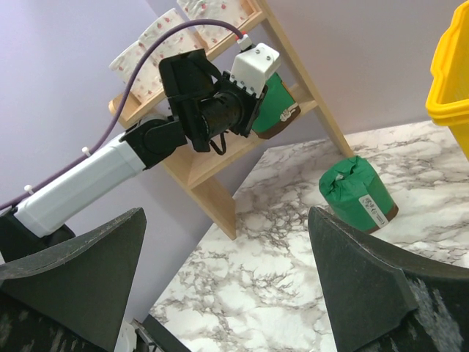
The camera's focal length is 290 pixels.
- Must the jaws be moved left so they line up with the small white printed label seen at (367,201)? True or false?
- False
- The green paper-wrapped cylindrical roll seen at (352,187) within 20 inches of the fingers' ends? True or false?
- True
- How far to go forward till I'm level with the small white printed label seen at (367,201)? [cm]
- Around 20.8 centimetres forward.
